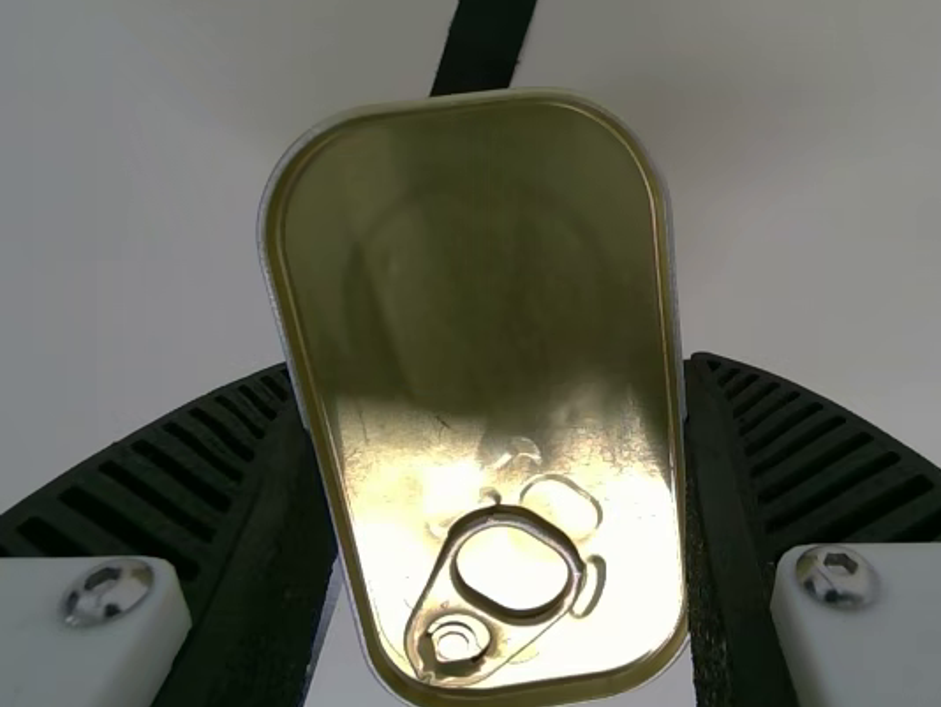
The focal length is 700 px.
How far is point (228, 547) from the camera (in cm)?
7.6
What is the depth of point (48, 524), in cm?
7.4
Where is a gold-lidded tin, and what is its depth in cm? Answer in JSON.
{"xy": [467, 265], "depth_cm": 9.6}
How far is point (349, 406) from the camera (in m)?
0.097
